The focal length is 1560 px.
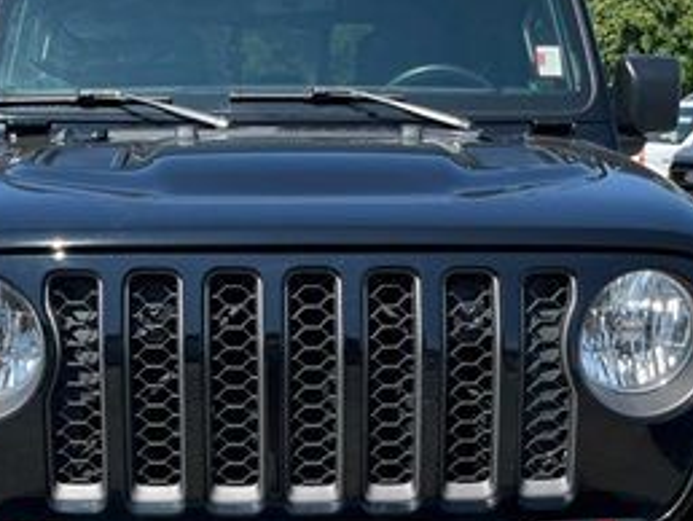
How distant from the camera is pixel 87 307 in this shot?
243cm

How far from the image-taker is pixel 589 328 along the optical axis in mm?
2477

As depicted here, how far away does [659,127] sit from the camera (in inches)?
162

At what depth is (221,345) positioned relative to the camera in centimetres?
243

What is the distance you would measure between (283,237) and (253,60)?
150 centimetres

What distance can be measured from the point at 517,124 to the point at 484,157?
730 millimetres

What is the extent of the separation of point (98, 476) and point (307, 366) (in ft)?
1.23

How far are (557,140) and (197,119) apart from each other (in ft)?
2.66

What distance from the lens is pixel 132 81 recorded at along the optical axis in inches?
150

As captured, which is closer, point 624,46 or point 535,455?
point 535,455

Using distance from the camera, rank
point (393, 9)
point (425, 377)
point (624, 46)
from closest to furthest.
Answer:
point (425, 377), point (393, 9), point (624, 46)

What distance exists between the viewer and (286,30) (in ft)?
12.9

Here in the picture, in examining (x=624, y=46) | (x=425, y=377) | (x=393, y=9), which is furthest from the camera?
(x=624, y=46)

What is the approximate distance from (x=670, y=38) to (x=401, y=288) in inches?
2193

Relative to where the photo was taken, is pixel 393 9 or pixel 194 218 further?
pixel 393 9

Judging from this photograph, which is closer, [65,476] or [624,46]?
[65,476]

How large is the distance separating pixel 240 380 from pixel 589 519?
0.62 m

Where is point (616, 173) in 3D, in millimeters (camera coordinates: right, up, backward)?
(514, 164, -3024)

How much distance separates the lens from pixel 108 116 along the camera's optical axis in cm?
366

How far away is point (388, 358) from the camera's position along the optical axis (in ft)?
8.03

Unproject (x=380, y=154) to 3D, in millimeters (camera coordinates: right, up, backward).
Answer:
(62, 197, -2962)

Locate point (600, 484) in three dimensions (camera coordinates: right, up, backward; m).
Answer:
(0.41, -0.36, -2.51)

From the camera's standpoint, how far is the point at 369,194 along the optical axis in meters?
2.59
